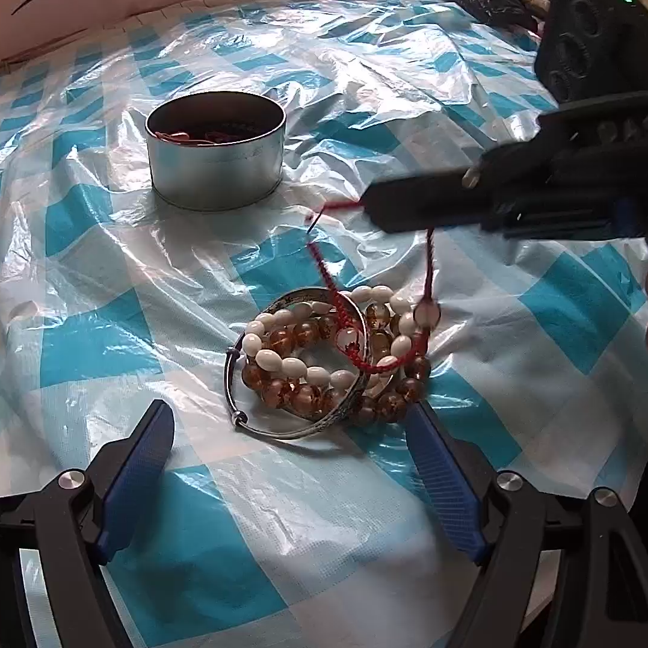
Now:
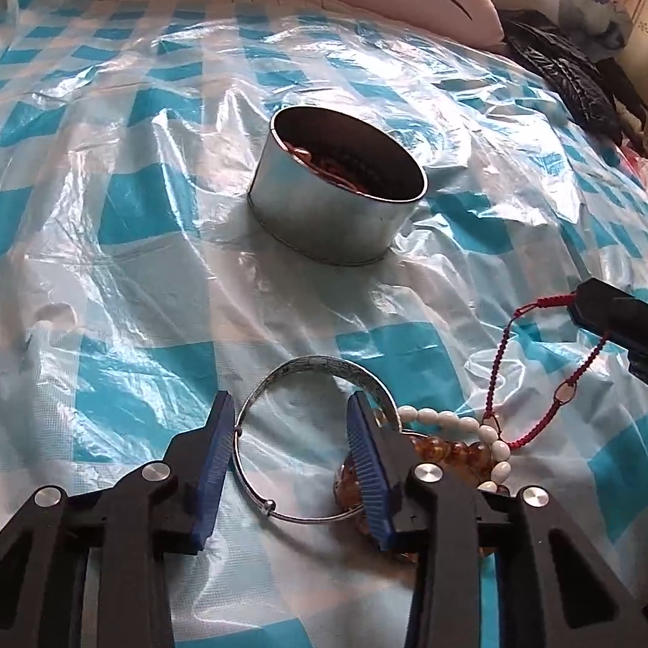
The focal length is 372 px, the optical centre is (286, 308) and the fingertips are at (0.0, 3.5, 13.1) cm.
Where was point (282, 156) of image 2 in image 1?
[159, 143]
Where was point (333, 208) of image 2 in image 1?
[211, 167]
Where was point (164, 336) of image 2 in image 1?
[102, 298]
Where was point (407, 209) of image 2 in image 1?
[272, 144]
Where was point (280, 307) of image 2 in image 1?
[182, 251]
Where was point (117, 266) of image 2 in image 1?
[62, 265]
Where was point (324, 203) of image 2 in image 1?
[203, 166]
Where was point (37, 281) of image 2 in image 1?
[7, 293]
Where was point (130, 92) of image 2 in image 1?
[48, 142]
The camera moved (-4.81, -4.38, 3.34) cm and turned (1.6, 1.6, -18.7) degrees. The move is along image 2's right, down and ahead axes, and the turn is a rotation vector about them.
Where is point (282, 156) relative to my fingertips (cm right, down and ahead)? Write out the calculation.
Match in image 1: (159, 143)
Lens distortion: too large to triangulate
Estimated depth ≈ 17.4 cm
Right of the camera ≈ -0.2 cm
Down from the camera ≈ -7.6 cm
From the fingertips = (right, down, depth) - fingertips = (-0.2, -7.6, 17.4) - (0.0, 3.5, 13.1) = (-0.2, -11.1, 4.3) cm
Between the fingers? no
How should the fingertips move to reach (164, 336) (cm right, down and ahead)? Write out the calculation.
Match in image 1: (102, 298)
Lens distortion: too large to triangulate
Estimated depth ≈ 14.6 cm
Right of the camera ≈ -5.0 cm
Down from the camera ≈ 1.1 cm
From the fingertips = (right, down, depth) - fingertips = (-5.0, 1.1, 14.6) - (0.0, 3.5, 13.1) = (-5.0, -2.4, 1.5) cm
Between the fingers? no
